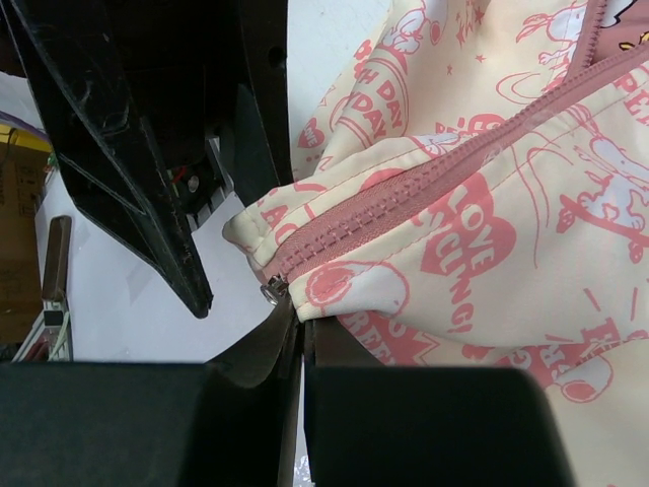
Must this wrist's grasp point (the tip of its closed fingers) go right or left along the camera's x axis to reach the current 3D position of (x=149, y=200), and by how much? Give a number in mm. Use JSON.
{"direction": "left", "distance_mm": 49}

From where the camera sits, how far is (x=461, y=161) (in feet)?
0.471

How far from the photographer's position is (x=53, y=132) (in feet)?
0.456

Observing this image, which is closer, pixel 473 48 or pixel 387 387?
pixel 387 387

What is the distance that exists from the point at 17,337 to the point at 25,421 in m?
1.138

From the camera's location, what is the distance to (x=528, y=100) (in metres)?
0.220

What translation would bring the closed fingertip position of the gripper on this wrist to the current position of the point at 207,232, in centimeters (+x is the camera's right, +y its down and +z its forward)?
(-12.6, -3.5, 29.7)

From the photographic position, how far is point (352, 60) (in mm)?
332

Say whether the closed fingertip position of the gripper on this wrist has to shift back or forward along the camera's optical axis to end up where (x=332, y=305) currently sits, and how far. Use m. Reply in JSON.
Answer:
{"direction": "back", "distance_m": 0.035}

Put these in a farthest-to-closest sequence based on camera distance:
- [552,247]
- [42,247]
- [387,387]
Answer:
[42,247]
[552,247]
[387,387]

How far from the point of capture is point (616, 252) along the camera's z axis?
0.165 meters

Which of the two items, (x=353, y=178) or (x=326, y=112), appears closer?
(x=353, y=178)

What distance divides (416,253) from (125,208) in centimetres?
11.6

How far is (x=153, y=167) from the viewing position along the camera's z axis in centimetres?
12.4

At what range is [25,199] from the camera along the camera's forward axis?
90.3 centimetres

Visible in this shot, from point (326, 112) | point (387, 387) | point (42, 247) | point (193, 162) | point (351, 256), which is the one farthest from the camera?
point (42, 247)

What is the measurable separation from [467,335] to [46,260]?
34.37 inches

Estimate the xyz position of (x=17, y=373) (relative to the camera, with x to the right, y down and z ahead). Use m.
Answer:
(-0.026, 0.011, 0.033)

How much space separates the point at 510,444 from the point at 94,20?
0.445 feet

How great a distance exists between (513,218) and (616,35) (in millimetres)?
140

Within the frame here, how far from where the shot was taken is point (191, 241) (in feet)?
0.431

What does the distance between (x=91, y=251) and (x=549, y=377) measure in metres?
0.697

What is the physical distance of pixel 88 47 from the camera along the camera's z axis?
4.32 inches

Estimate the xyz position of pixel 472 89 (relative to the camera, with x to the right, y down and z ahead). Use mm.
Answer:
(86, -93, 231)

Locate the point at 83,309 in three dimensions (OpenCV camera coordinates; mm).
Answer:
(-413, 103, 673)

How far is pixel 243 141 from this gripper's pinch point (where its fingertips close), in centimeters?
6.7
